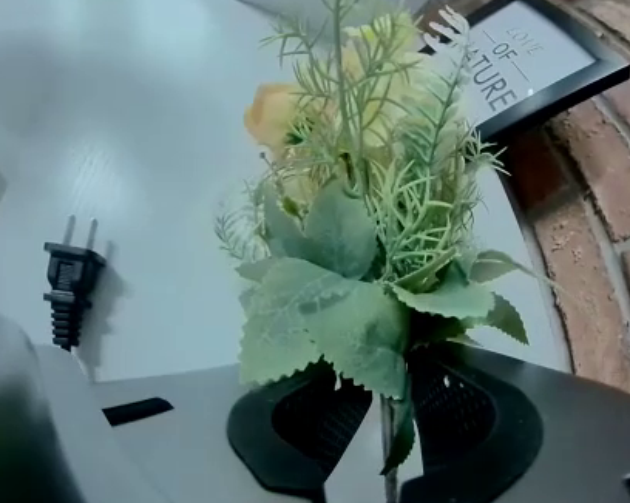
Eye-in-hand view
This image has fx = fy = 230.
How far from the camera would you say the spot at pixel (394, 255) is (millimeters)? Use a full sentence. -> Seen from the camera, the spot at pixel (394, 255) lies at a depth of 86 millimetres.
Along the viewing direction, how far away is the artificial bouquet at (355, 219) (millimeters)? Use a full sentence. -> Looking through the camera, the artificial bouquet at (355, 219) is about 89 millimetres away.
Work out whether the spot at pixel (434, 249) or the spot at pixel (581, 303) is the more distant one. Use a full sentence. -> Comparing the spot at pixel (434, 249) with the spot at pixel (581, 303), the object at greater depth is the spot at pixel (581, 303).
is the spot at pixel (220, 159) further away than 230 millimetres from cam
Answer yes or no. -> No.
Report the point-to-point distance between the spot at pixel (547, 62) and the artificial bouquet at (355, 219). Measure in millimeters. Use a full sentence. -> The segment joining the spot at pixel (547, 62) and the artificial bouquet at (355, 219) has a length of 175 millimetres.
